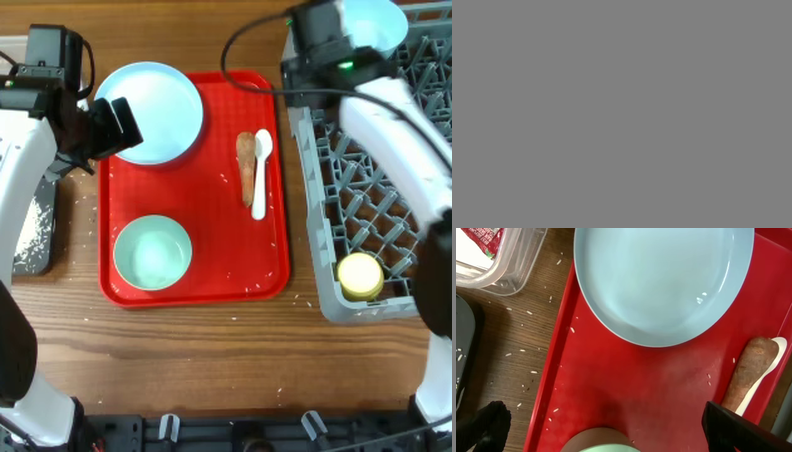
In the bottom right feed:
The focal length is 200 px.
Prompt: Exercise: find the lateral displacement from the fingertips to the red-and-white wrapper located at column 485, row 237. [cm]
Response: Approximately 10.5 cm to the left.

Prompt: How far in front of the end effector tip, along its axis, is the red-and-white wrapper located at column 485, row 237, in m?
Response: 0.125 m more.

